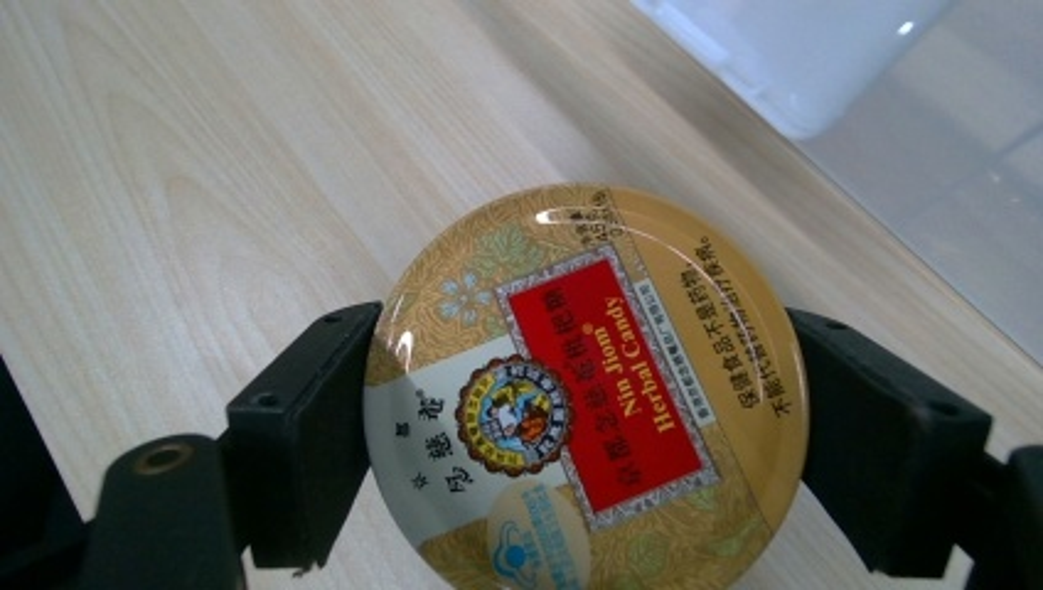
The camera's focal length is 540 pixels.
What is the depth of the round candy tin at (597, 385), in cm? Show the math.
True size ≈ 5.9 cm
Edges: (367, 385), (800, 385)
Apparent size = 800 - 367 = 433 px
Depth = focal length * true size / apparent size = 540 * 5.9 / 433 = 7.4 cm
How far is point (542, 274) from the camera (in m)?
0.075
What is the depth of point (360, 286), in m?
0.160
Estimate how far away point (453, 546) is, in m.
0.068
